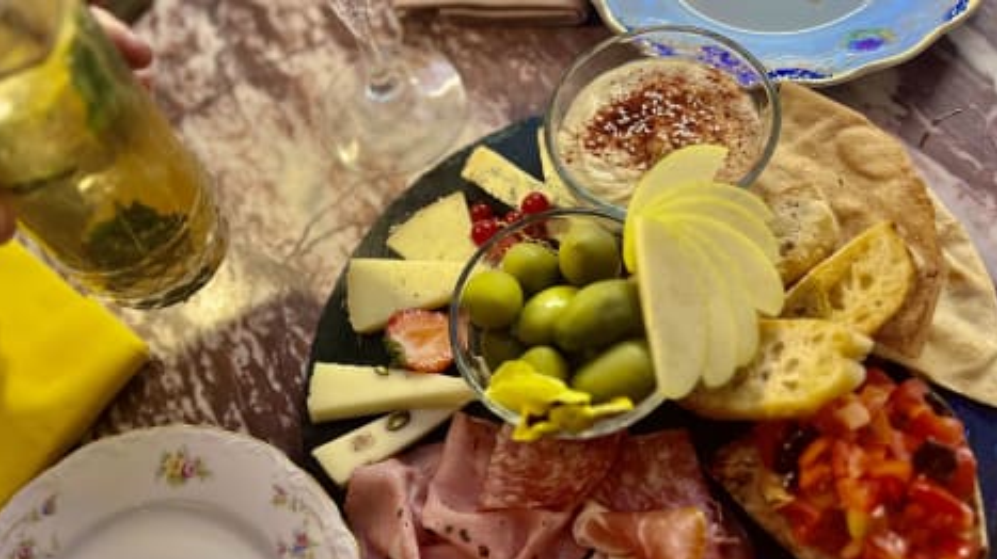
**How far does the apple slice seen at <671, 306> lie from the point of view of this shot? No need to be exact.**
63 cm

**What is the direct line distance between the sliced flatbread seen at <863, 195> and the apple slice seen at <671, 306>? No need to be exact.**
12 cm

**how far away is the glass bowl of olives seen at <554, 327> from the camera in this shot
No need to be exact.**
66 cm

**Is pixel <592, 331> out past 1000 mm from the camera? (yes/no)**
no

